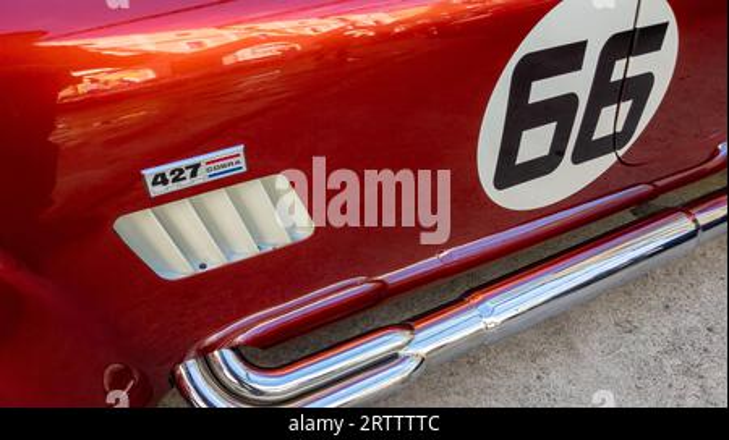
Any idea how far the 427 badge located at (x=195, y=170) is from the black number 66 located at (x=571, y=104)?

64 cm

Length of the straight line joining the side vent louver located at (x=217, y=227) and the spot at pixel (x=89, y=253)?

20 cm

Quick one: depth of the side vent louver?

132 cm

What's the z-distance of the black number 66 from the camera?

146 cm

